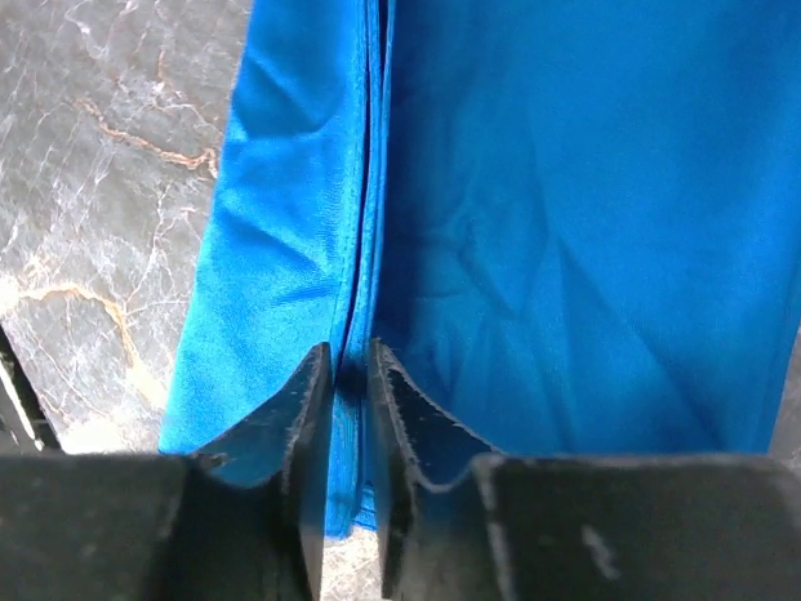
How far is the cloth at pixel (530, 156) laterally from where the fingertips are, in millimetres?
Probably 51 millimetres right.
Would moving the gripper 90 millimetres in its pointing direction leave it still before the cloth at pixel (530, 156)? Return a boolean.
false
